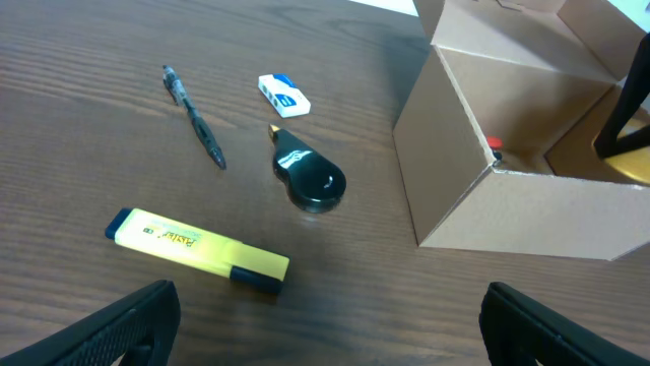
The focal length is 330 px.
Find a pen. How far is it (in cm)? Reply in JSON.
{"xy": [173, 82], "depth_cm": 30.7}
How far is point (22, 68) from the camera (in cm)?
28.7
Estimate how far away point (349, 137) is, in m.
0.33
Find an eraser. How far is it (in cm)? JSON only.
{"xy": [287, 100], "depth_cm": 31.5}
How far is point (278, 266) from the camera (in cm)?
21.0
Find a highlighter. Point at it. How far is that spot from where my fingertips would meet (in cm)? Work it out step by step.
Where the fingertips would meet: at (324, 300), depth ≈ 9.5 cm
Highlighter: at (140, 230), depth ≈ 20.6 cm
Forward = object depth - fingertip depth = 20.6 - 9.5 = 11.1 cm
Right of the fingertips ≈ -11.7 cm
Down from the fingertips ≈ -0.4 cm
Straight-line distance = sqrt(forward^2 + right^2 + down^2) = sqrt(11.1^2 + (-11.7)^2 + (-0.4)^2) = 16.1 cm
